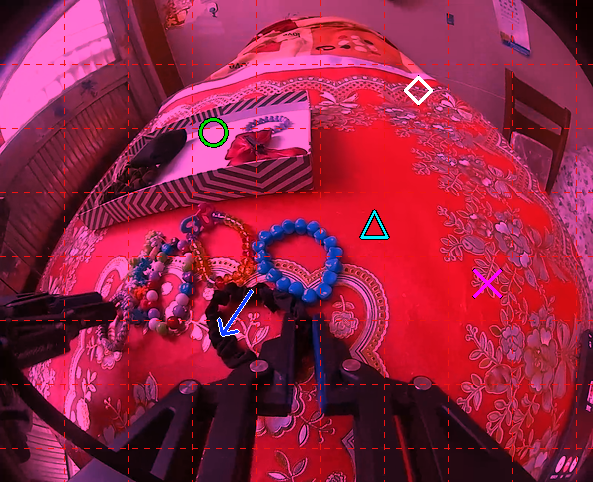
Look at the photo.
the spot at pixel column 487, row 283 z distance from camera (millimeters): 122
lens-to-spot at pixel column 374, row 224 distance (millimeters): 163
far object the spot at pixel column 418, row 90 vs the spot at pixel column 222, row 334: spot at pixel column 418, row 90
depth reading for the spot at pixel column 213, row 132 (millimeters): 311
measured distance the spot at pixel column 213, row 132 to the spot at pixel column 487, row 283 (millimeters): 403
